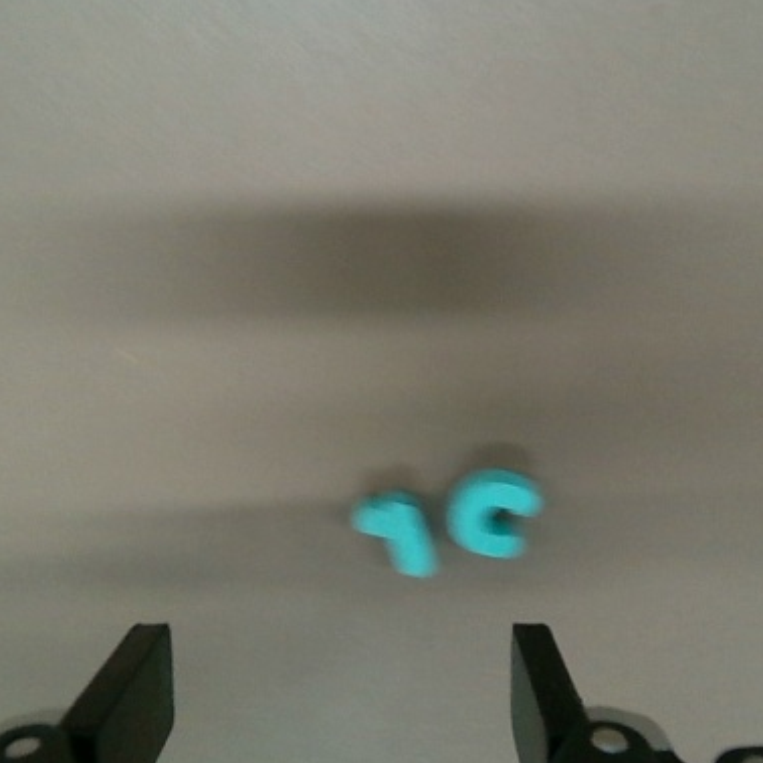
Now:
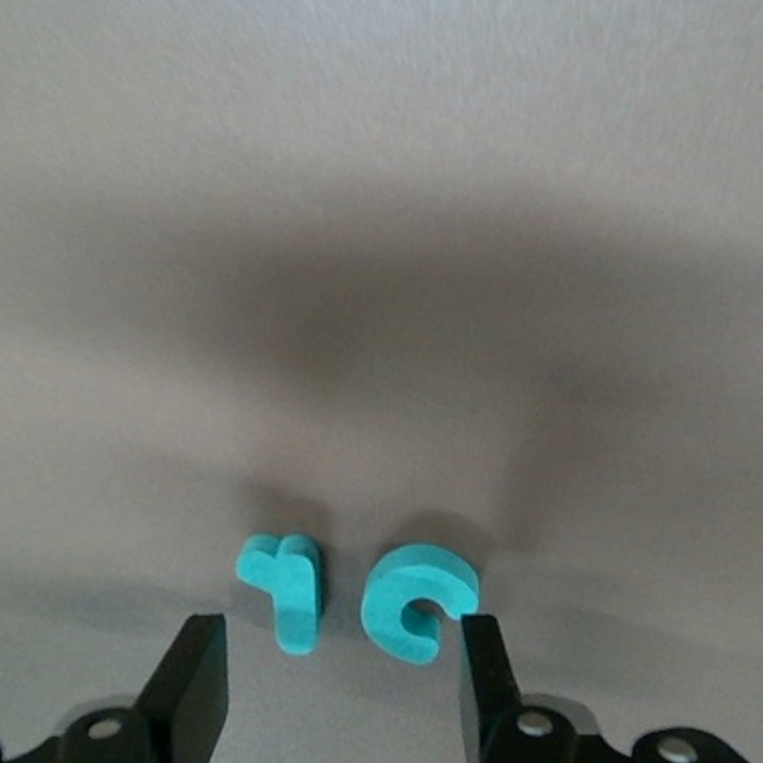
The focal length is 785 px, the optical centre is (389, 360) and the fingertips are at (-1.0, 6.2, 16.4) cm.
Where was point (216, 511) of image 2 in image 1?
[324, 467]
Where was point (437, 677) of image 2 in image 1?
[527, 565]
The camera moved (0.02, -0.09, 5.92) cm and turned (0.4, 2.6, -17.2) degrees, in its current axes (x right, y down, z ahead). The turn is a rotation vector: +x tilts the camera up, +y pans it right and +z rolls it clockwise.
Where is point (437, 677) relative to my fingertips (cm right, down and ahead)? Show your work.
Match in image 1: (527, 565)
Lens distortion: small
With the camera's turn undone = (527, 565) rotated by (-0.4, -2.6, 17.2) degrees = (424, 596)
Parallax in y = 596 − 677 = -81 px
Pixels from centre = 596 − 360 = 236 px
Depth = (focal length × move down − pixels from centre × move ahead) / parallax = (785 × (-0.09) − 236 × 5.92) / (-81) = (-70.65 − 1397.12) / (-81) = -1467.77 / (-81) = 18.1 cm
Right of the camera = (x − centre x) × depth / focal length = (437 − 389) × 18.1 / 785 = 1.1 cm
Down from the camera = (y − centre y) × depth / focal length = (677 − 360) × 18.1 / 785 = 7.3 cm
Offset = (right, down, depth) − fingertips = (1.1, 7.3, 18.1) − (-1.0, 6.2, 16.4) = (2.1, 1.1, 1.7) cm
Would closing now pinch that exact spot? no
